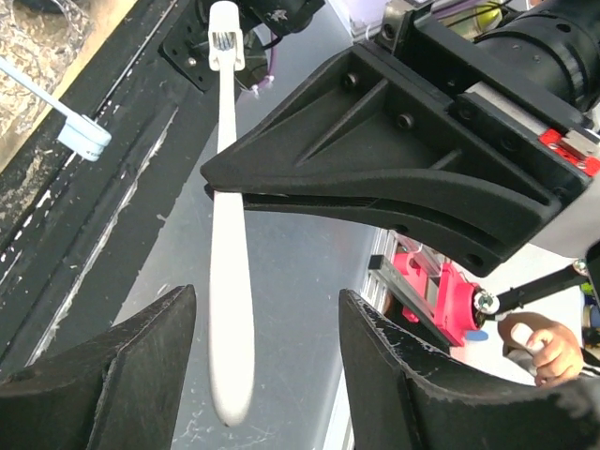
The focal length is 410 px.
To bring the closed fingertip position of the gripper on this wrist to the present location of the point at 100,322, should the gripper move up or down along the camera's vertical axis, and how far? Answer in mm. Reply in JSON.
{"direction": "down", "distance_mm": 65}

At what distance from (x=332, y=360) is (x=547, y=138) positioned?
566mm

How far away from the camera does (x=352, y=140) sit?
15.9cm

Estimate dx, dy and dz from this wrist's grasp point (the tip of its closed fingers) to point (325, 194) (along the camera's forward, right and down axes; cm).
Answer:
(0.5, 2.2, -3.7)

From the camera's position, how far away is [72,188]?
358 millimetres

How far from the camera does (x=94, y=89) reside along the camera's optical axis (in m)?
0.383

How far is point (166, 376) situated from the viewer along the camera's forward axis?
0.106 metres

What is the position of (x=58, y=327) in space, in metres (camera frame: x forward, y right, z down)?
(0.337, -0.207, 0.088)

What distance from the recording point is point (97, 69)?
0.387 meters

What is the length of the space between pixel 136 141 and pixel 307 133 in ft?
1.002

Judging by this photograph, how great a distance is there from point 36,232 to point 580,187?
1.221ft

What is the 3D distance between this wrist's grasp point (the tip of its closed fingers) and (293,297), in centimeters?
43.9

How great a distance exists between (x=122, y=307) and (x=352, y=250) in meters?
0.421

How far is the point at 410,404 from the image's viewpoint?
0.213ft

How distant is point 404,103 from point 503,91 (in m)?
0.034

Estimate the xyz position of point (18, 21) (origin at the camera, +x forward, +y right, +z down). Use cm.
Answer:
(26.4, -19.0, -13.8)

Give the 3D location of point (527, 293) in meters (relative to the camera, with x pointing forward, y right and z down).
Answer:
(0.911, 0.506, 0.153)

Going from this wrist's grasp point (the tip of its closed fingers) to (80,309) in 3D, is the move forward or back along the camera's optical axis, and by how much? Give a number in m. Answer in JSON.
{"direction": "forward", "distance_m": 0.203}

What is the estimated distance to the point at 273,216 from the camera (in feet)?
1.824

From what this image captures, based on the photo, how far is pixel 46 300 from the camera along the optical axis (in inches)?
13.10

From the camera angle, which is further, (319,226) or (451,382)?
(319,226)

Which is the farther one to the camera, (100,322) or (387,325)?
(100,322)

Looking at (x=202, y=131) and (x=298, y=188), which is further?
(x=202, y=131)

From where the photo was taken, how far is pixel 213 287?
13.9 centimetres

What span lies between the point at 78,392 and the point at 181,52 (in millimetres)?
466

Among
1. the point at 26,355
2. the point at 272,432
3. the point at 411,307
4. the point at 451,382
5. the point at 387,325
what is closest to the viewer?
the point at 451,382

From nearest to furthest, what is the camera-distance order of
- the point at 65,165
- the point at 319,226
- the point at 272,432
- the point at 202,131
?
1. the point at 65,165
2. the point at 202,131
3. the point at 272,432
4. the point at 319,226
